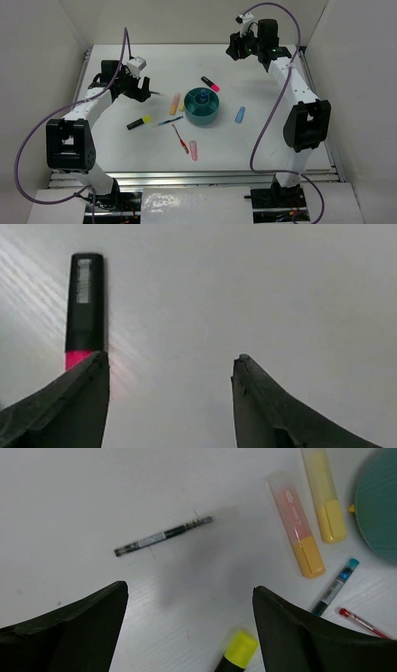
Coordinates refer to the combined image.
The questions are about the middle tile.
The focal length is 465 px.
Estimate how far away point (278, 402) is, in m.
0.100
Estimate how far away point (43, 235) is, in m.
0.353
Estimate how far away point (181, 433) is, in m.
0.326
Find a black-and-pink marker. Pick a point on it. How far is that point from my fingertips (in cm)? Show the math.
Where the fingertips would meet: pixel (168, 364), depth ≈ 14.9 cm
Black-and-pink marker: pixel (82, 310), depth ≈ 32.9 cm
Ahead = object depth - fingertip depth = 32.9 - 14.9 = 18.0 cm
Right of the fingertips ≈ -6.8 cm
Down from the fingertips ≈ -1.5 cm
Total distance = √(ahead² + right² + down²) = √(18.0² + (-6.8)² + (-1.5)²) = 19.3 cm
